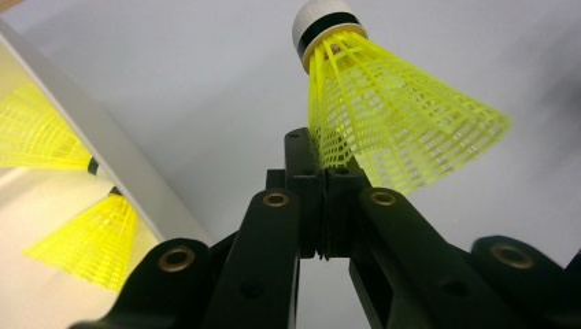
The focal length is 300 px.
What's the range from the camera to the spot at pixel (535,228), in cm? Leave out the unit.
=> 27.1
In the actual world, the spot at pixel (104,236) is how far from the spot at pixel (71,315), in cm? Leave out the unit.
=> 7.4
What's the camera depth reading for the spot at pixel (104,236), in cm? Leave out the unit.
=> 19.6
